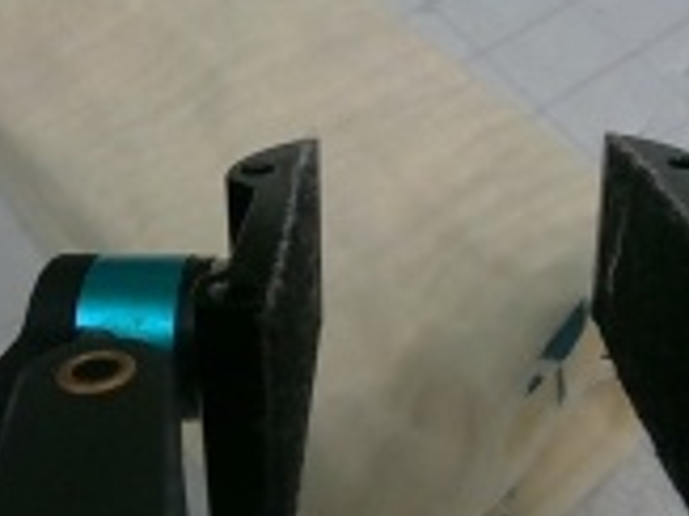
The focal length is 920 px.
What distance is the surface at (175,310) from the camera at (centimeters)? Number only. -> 7.5
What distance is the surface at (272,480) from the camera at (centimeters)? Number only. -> 7.6
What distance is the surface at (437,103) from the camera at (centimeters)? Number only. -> 16.0
